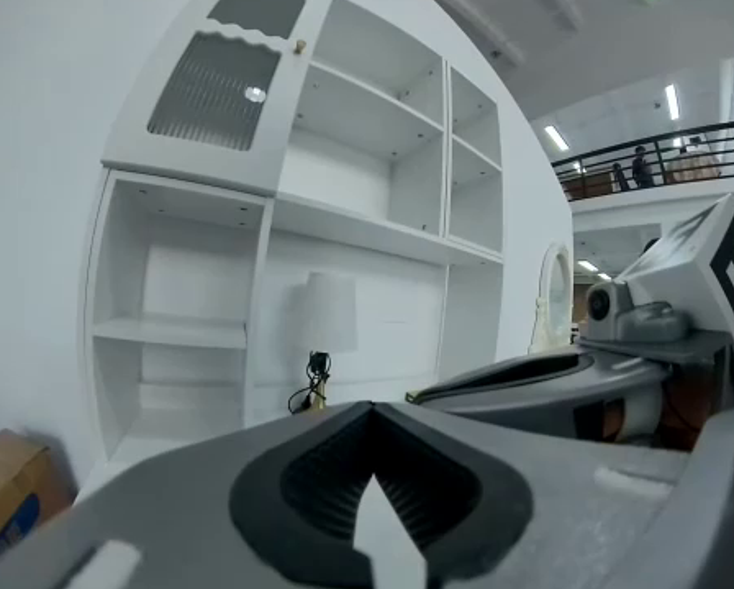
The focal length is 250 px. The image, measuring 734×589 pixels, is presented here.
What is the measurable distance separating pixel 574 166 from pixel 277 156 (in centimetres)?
496.9

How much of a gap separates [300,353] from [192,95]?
0.630 meters

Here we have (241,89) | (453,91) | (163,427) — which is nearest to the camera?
(241,89)

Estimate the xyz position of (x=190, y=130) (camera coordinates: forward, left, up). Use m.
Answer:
(0.298, 0.282, 0.258)

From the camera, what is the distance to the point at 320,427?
0.082 m

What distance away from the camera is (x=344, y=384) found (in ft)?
2.379

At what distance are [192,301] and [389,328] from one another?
1.895 ft

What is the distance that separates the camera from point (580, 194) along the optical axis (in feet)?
10.202

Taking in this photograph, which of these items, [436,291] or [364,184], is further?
[436,291]

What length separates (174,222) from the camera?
49.4 centimetres

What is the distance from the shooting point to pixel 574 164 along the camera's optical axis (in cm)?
313.3

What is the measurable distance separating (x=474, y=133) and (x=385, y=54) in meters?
0.439

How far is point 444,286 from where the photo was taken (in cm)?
92.9

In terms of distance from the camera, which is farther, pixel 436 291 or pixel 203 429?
pixel 436 291

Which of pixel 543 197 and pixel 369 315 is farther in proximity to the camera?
pixel 543 197

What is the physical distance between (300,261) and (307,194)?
0.621 ft

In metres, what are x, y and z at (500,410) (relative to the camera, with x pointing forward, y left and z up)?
(0.083, -0.050, -0.044)

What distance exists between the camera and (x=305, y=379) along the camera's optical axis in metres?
0.676

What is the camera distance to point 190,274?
0.524m

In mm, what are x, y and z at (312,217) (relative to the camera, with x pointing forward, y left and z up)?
(479, 111, 156)

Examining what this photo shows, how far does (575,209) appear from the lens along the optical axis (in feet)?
9.854

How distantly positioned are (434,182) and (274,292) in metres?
0.511

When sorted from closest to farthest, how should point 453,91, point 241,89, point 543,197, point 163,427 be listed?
point 241,89, point 163,427, point 453,91, point 543,197
